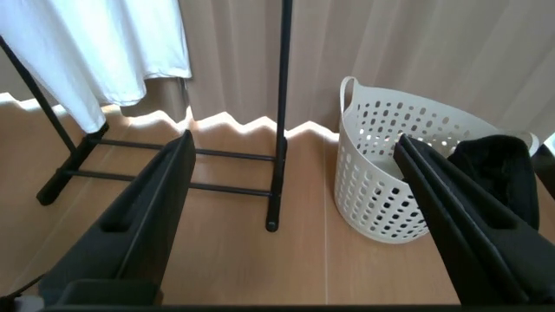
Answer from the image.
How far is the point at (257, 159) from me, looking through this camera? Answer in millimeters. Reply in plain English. The point at (257, 159) appears at a camera distance of 1100 millimeters.
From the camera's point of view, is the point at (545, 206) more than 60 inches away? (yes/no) No.
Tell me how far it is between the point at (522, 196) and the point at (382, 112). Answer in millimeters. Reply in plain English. From the point at (522, 196) to the point at (382, 112) it is 455 millimeters.
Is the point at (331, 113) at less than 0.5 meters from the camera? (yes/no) No.
